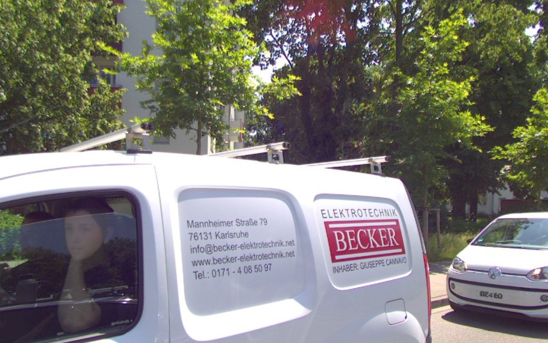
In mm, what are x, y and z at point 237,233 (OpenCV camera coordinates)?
(-176, 284, 2202)

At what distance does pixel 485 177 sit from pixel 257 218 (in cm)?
2620

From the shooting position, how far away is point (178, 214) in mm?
1968

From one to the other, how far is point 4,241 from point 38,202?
18cm

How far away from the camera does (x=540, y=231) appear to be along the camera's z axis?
8931 millimetres

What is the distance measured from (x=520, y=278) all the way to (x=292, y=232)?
492 centimetres

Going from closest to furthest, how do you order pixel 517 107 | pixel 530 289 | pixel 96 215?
pixel 96 215 < pixel 530 289 < pixel 517 107

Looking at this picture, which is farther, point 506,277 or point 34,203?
point 506,277

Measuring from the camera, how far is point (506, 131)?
25293 millimetres

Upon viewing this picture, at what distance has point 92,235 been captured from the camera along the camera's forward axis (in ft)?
6.39

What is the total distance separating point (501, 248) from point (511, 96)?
79.4 feet

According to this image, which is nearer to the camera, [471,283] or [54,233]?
[54,233]

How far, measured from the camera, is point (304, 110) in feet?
54.2

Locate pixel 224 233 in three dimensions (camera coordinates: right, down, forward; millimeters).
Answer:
(-233, 276, 2154)

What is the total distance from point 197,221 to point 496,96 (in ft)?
84.6

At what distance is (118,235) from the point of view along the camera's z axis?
6.44 feet

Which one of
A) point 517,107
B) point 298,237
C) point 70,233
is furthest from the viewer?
point 517,107

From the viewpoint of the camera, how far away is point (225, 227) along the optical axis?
2.17 meters

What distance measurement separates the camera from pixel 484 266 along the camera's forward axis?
21.5 feet

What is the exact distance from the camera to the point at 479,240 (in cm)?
744

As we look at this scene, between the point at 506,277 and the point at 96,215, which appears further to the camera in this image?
the point at 506,277

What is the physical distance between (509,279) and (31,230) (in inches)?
242

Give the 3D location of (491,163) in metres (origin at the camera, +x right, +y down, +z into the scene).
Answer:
(11.24, -0.35, 25.21)
